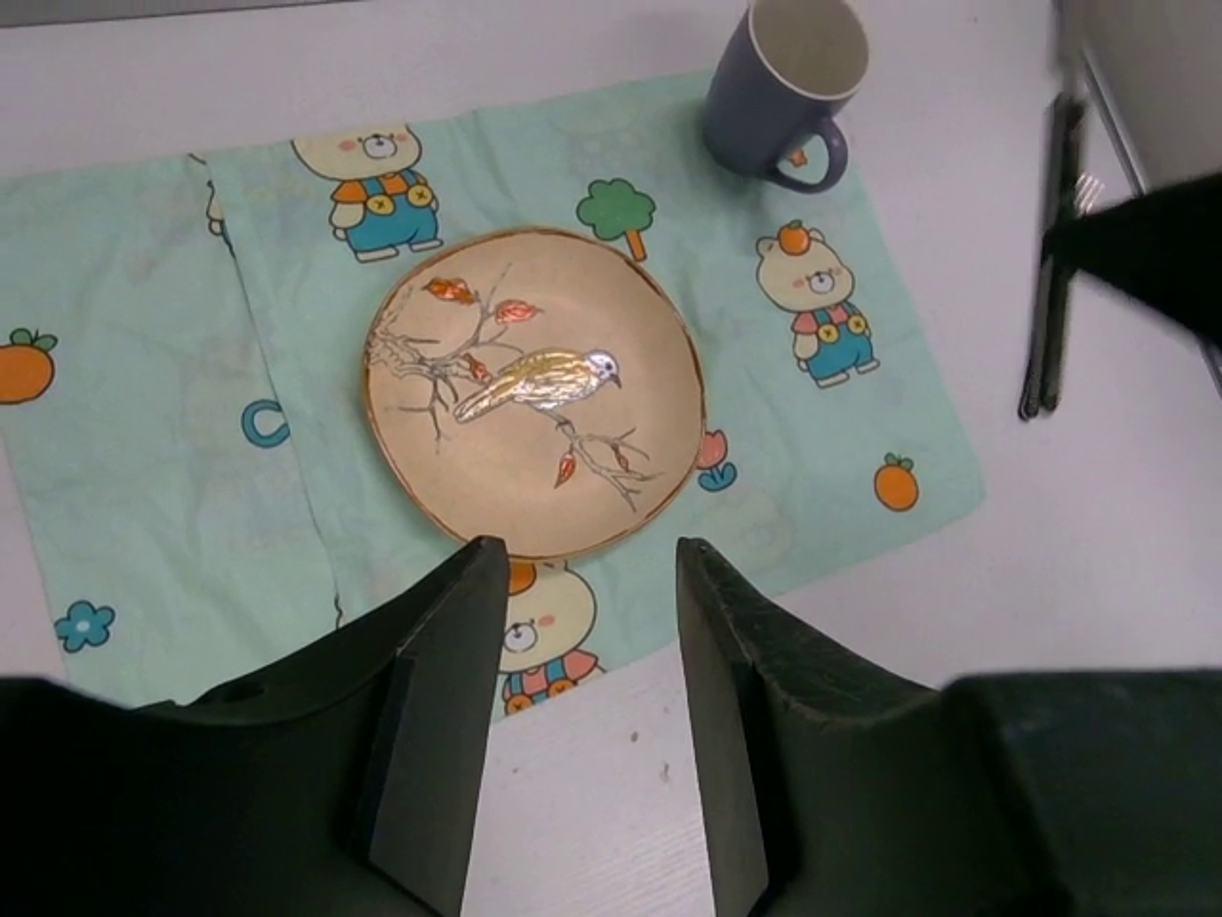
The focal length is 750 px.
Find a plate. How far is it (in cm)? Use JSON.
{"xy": [537, 386], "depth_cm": 44.8}
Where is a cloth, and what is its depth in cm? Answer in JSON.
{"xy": [222, 526], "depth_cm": 39.3}
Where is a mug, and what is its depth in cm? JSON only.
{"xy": [795, 58], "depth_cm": 46.9}
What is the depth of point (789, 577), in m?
0.476
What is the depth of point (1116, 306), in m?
0.603
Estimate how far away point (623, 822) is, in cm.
42.1
